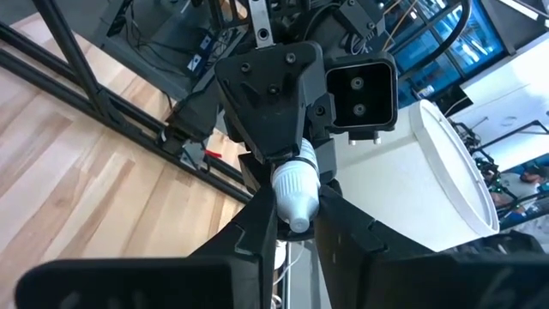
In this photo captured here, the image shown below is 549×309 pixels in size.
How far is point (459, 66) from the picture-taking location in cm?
365.1

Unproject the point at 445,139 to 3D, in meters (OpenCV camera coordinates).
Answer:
(0.269, -0.022, 0.430)

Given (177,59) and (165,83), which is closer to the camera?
(165,83)

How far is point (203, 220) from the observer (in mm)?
609

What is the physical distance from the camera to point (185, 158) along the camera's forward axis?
0.633 meters

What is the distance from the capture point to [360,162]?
1.372ft

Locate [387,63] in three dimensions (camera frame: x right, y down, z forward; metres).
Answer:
(0.070, -0.055, 0.170)

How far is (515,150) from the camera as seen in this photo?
384.0cm

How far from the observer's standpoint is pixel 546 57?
3391 mm

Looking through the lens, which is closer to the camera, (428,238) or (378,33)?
(378,33)

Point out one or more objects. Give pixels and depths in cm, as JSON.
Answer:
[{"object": "white cap", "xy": [296, 190], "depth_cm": 9.8}]

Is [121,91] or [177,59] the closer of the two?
[121,91]

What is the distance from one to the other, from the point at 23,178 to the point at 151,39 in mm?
1620

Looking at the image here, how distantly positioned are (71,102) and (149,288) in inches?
24.55

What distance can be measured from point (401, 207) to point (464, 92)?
4.237 meters

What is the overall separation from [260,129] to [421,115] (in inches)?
13.33

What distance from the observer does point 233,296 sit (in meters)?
0.035

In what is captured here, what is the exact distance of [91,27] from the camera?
149.0 cm
